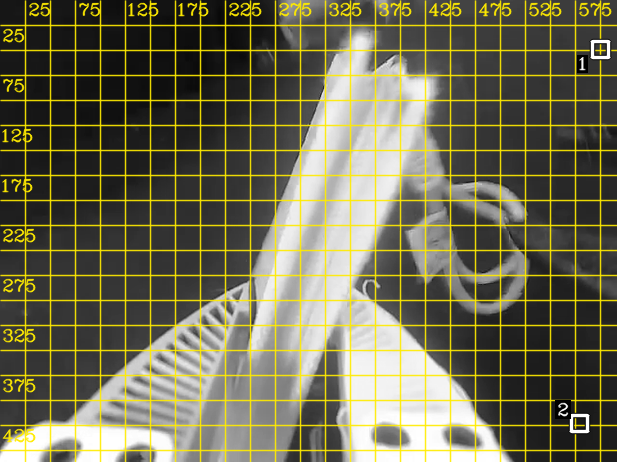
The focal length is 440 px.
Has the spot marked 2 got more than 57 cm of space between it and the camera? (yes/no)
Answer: No
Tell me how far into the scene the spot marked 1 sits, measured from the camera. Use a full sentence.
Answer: Relative to the camera, the spot marked 1 sits at a depth of 42.9 cm.
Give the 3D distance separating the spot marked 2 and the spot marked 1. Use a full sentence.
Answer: The distance of the spot marked 2 from the spot marked 1 is about 36.9 cm.
